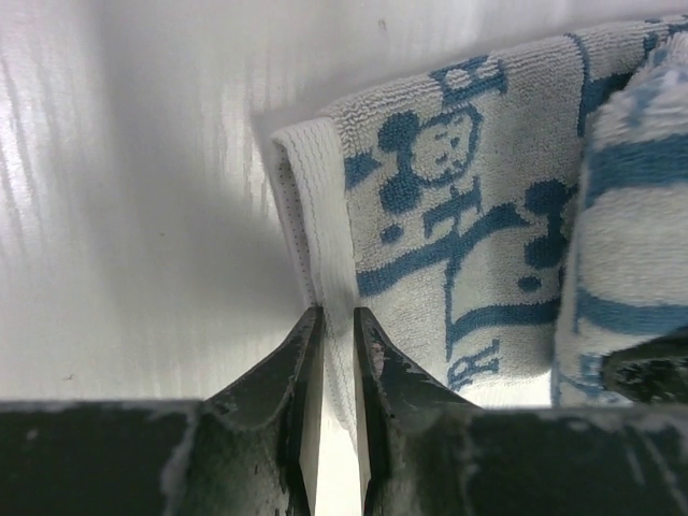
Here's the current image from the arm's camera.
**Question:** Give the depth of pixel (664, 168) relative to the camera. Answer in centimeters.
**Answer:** Roughly 10.0 cm.

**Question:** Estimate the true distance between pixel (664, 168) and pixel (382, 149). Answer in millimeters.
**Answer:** Roughly 65 mm.

